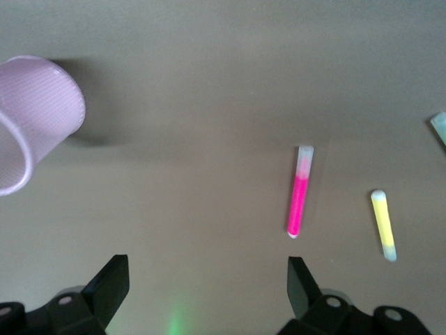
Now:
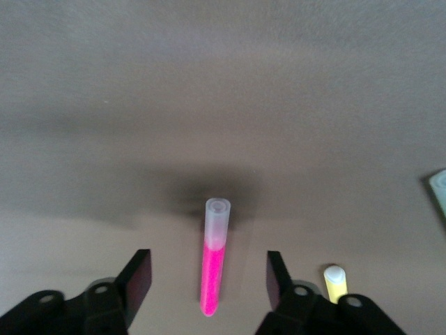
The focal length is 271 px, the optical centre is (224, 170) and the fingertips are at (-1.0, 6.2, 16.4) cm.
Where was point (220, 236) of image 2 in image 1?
[307, 168]
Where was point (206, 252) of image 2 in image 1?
[297, 181]
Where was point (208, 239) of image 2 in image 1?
[299, 171]
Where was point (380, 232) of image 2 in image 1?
[405, 162]
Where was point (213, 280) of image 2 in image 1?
[299, 204]
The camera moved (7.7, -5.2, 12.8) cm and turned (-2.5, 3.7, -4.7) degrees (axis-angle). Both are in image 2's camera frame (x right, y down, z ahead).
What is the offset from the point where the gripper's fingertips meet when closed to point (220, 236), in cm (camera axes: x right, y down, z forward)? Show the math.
In image 1: (307, 168)
Lens distortion: small
Without the rotation = (307, 168) rotated by (2.5, -3.7, 4.7) degrees = (289, 162)
Disparity in y = 162 - 236 = -74 px
Pixels from centre = 162 - 170 = -8 px
Depth = (focal length * move down - pixels from centre * move ahead) / disparity = (271 * (-5.2) - (-8) * 12.8) / (-74) = (-1409.2 - (-102.4)) / (-74) = -1306.8 / (-74) = 17.7 cm
Right of the camera = (x - centre x) * depth / focal length = (220 - 224) * 17.7 / 271 = -0.3 cm
Down from the camera = (y - centre y) * depth / focal length = (236 - 170) * 17.7 / 271 = 4.3 cm
Offset = (right, down, depth) - fingertips = (-0.3, 4.3, 17.7) - (-1.0, 6.2, 16.4) = (0.7, -1.9, 1.3) cm
Would the fingertips close on that exact spot? maybe
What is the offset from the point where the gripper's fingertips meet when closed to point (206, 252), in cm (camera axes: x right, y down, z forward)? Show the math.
In image 1: (297, 181)
Lens distortion: small
Without the rotation = (297, 181) rotated by (2.5, -3.7, 4.7) degrees = (278, 174)
Disparity in y = 174 - 252 = -78 px
Pixels from centre = 174 - 170 = 4 px
Depth = (focal length * move down - pixels from centre * move ahead) / disparity = (271 * (-5.2) - 4 * 12.8) / (-78) = (-1409.2 - 51.2) / (-78) = -1460.4 / (-78) = 18.7 cm
Right of the camera = (x - centre x) * depth / focal length = (206 - 224) * 18.7 / 271 = -1.2 cm
Down from the camera = (y - centre y) * depth / focal length = (252 - 170) * 18.7 / 271 = 5.7 cm
Offset = (right, down, depth) - fingertips = (-1.2, 5.7, 18.7) - (-1.0, 6.2, 16.4) = (-0.2, -0.5, 2.3) cm
Would the fingertips close on that exact spot? no
